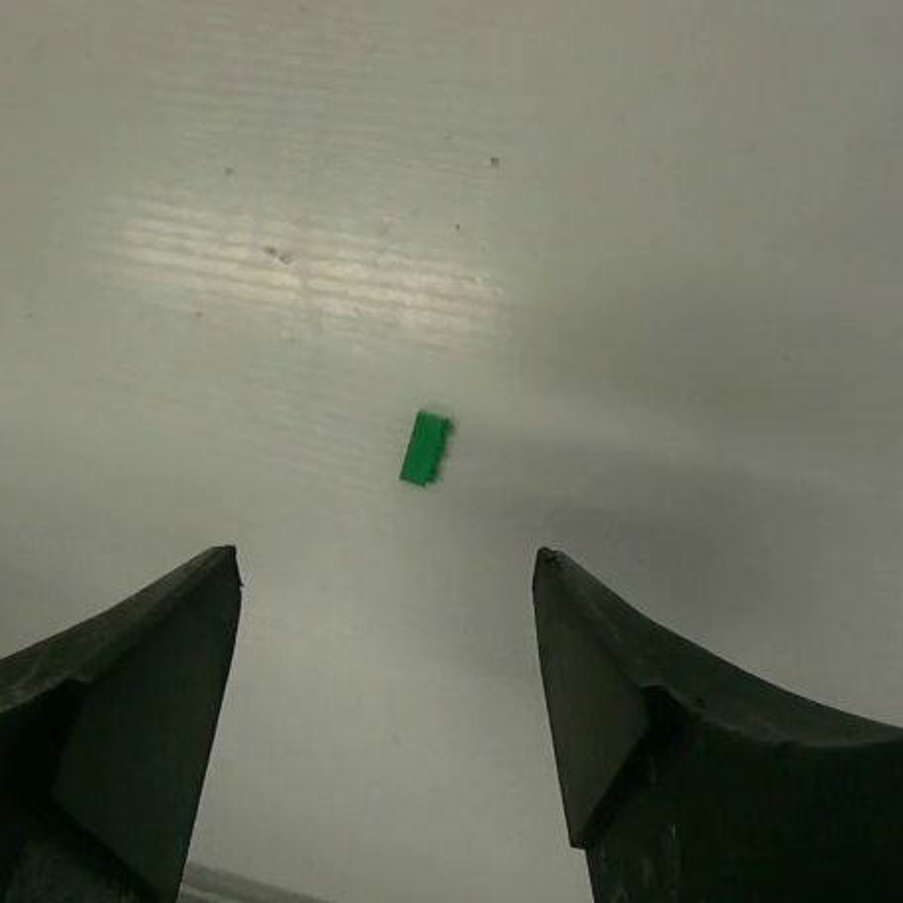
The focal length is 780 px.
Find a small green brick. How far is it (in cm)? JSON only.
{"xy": [432, 426], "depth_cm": 25.8}
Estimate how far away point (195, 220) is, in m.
0.262
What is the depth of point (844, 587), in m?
0.250
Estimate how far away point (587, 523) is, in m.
0.259
